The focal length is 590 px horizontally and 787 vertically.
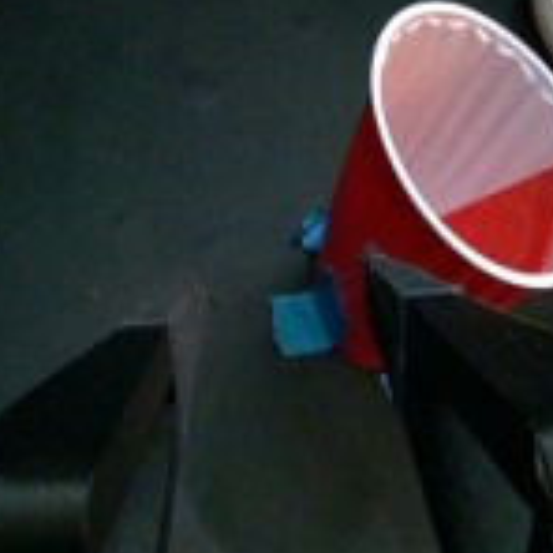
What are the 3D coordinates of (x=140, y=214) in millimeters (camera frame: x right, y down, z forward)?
(-70, -24, 300)

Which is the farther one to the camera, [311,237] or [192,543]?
[311,237]

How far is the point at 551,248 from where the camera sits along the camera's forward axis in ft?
0.73

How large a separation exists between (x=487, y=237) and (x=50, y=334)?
7.64 inches

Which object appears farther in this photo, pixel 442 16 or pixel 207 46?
pixel 207 46

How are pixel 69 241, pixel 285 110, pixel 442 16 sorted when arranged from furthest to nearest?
pixel 285 110, pixel 69 241, pixel 442 16

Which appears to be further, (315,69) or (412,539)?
(315,69)

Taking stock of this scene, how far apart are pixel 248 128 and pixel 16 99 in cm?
12.7

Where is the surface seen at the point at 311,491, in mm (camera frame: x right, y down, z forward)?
(16, 72, 272)

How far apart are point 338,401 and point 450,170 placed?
0.10 m

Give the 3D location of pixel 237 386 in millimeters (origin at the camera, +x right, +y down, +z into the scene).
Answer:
(-18, 38, 281)

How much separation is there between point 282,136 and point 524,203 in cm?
15.1

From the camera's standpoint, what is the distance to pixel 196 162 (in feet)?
1.05

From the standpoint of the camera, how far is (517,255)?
0.765ft

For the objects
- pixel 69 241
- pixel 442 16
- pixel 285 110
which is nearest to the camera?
pixel 442 16

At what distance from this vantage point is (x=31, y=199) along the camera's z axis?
0.943 feet

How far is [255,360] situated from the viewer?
0.29 m

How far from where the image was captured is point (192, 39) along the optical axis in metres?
0.35

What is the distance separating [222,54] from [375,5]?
12.7 centimetres

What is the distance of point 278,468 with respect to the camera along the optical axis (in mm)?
272

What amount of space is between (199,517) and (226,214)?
11.6 centimetres

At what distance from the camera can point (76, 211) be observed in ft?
0.95

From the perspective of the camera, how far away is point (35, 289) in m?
0.27
